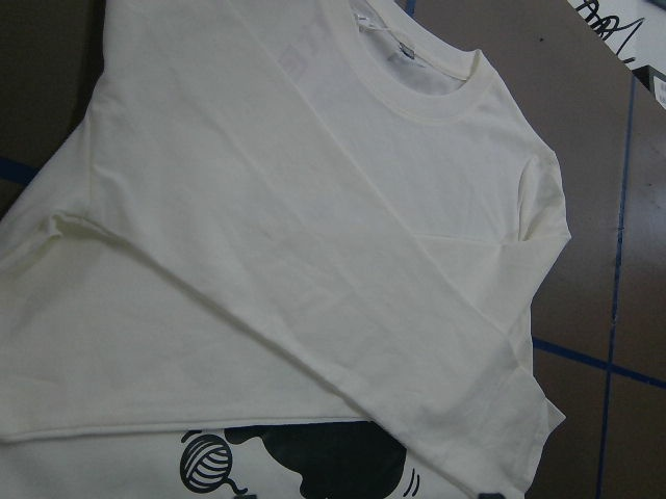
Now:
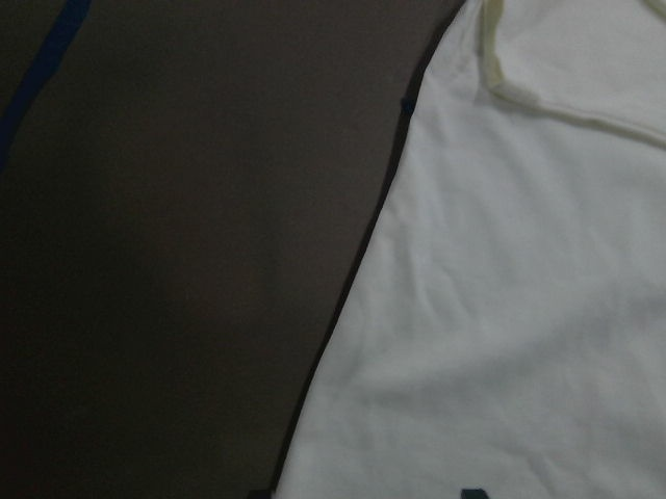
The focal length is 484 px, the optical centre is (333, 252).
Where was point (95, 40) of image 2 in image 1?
out of view
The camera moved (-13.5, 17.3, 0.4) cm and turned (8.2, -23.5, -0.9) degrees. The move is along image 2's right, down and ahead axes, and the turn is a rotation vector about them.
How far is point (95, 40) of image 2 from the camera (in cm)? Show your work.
Same point in image 1: out of view, so can't triangulate
Depth by eye ≈ 21.1 cm
